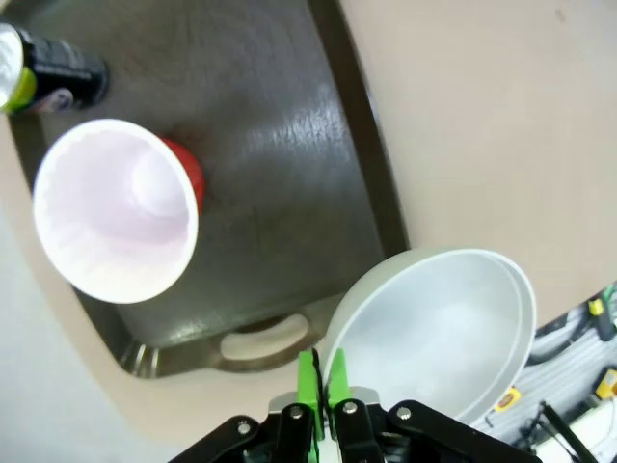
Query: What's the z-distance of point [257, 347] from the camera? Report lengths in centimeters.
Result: I'd say 30.7 centimeters.
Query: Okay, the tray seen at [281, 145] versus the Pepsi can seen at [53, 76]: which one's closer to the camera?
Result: The Pepsi can is nearer the lens.
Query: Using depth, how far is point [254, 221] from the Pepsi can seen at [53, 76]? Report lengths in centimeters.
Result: It's about 18.7 centimeters.
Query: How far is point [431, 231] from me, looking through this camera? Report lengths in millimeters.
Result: 301 millimeters.
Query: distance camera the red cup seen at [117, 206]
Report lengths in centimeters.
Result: 23.6 centimeters.
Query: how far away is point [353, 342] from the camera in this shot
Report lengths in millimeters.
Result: 154 millimeters or so.
